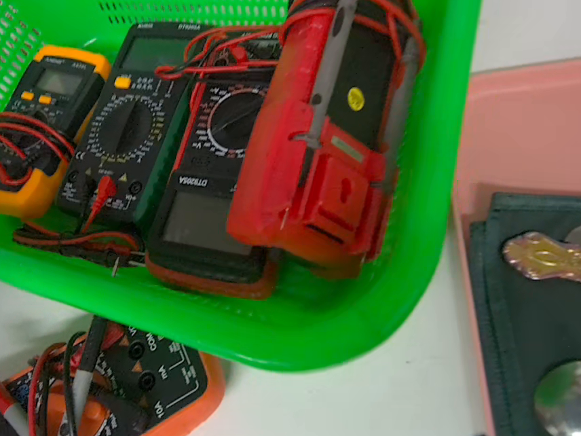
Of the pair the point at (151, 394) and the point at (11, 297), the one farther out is the point at (11, 297).
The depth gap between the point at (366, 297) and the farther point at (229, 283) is 7.1 cm.
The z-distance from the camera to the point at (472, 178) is 30.2 cm.
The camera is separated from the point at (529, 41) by 34.0 cm.
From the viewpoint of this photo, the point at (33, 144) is 32.5 cm away.
